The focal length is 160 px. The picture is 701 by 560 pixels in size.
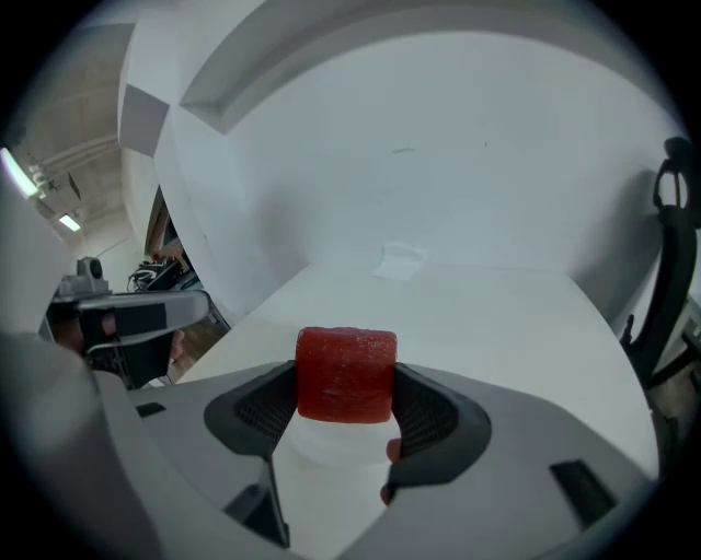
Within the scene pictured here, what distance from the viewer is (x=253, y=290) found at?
61.9 centimetres

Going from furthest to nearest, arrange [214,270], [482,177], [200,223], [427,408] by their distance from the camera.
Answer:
[214,270]
[200,223]
[482,177]
[427,408]

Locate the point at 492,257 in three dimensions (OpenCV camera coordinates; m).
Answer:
(0.340, -0.056, 0.322)

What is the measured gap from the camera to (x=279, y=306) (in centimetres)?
37.9

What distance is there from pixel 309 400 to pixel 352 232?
41.3cm

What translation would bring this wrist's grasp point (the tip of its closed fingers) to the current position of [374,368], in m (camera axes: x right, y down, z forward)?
(0.020, -0.005, -0.023)

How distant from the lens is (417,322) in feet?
0.88

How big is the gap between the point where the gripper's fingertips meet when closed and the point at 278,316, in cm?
28.7

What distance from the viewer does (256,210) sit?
20.91 inches

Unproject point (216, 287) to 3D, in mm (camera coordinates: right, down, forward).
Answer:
(-567, 26, 593)

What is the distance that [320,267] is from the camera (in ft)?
1.73

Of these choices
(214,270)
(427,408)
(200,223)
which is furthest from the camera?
(214,270)

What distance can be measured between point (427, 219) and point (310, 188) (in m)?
0.32

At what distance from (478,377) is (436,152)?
40.1cm

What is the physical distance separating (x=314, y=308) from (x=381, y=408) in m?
0.29

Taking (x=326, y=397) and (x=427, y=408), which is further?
(x=326, y=397)

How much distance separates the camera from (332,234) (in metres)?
0.47

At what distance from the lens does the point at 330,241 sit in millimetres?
485

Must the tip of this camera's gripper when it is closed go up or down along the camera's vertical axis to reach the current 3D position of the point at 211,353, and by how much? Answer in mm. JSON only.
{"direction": "down", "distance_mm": 97}

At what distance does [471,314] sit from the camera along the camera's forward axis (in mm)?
250

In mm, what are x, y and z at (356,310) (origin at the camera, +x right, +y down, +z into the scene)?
(13, 59, 329)

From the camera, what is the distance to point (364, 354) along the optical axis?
85mm

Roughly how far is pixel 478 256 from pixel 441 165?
0.22 metres

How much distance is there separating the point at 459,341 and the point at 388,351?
202 mm

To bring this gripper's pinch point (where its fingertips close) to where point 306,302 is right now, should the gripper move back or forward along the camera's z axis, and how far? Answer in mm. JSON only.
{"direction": "forward", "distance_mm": 273}

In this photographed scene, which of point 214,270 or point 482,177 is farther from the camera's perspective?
point 214,270

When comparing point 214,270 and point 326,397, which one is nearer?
point 326,397
